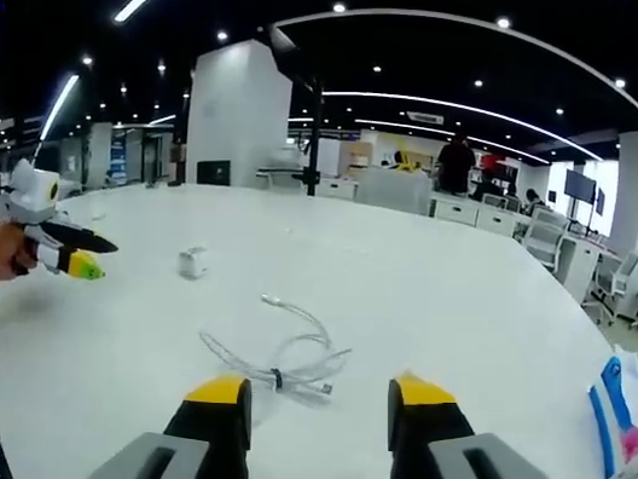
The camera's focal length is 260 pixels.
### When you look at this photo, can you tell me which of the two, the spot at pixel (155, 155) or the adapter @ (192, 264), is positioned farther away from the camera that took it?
spot at pixel (155, 155)

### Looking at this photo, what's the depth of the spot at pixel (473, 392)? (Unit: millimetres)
164

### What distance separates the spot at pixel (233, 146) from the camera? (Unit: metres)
2.713

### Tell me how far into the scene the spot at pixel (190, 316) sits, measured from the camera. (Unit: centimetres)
24.3

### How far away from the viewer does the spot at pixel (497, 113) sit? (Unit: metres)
3.496

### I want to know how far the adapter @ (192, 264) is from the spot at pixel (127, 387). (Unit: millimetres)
202

